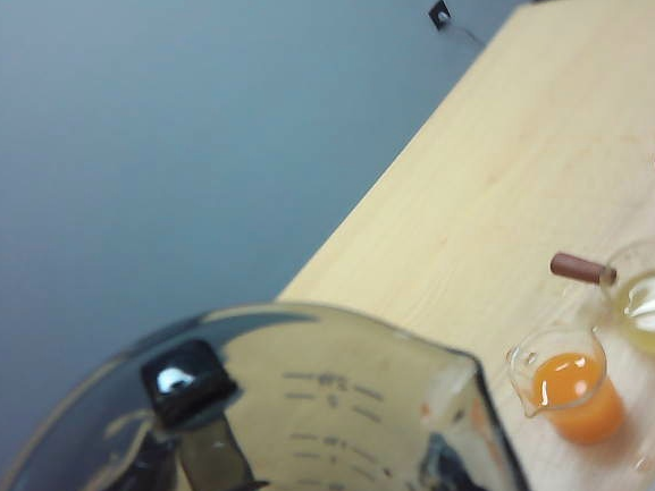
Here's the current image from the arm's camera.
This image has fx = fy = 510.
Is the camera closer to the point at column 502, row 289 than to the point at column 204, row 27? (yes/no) Yes.
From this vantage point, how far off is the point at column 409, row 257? 1.9ft.
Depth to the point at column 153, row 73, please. 4.6ft.
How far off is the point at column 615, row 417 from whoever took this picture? 1.1ft.
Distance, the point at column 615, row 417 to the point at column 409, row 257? 0.9ft.
